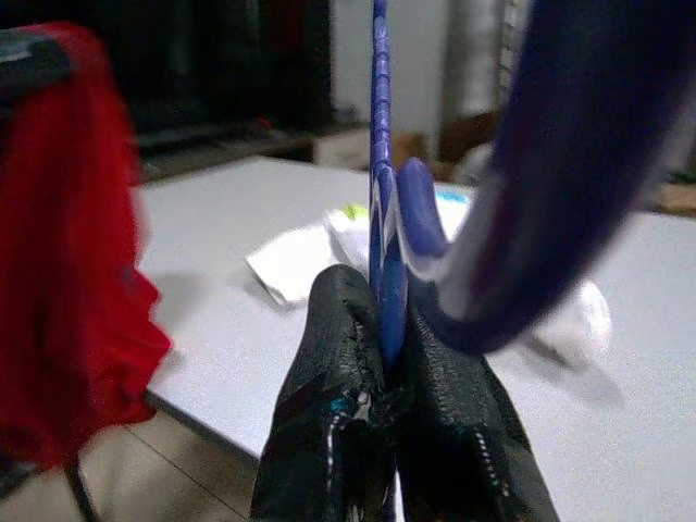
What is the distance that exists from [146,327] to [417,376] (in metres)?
0.352

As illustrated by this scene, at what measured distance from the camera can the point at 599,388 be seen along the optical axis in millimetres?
340

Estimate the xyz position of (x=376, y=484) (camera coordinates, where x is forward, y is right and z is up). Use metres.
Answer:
(0.061, 0.004, -0.032)

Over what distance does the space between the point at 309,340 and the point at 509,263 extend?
32mm

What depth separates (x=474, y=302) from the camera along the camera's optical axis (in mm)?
68

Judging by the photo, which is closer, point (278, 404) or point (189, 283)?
point (278, 404)

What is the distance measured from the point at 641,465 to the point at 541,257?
0.989 feet

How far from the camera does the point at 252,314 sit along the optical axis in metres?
0.433

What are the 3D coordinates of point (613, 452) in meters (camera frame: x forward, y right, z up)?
(0.287, 0.175, -0.128)

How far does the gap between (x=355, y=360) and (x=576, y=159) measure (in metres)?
0.040

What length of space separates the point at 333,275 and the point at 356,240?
38.8cm

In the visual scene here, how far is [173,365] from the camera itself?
366 millimetres

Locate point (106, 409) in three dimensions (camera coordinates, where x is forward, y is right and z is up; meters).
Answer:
(0.338, -0.184, -0.117)

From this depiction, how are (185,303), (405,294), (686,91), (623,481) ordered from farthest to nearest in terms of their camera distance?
(185,303) > (623,481) > (405,294) > (686,91)

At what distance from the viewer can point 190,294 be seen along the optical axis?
468mm

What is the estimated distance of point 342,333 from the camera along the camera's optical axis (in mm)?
69

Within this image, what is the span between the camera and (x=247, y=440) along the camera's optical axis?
297 millimetres

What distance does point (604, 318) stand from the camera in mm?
343

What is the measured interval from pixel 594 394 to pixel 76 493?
2.956 feet

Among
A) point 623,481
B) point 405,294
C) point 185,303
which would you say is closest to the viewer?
point 405,294

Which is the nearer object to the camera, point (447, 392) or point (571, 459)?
point (447, 392)

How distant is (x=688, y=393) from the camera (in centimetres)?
33.4

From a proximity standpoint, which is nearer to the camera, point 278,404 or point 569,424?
point 278,404
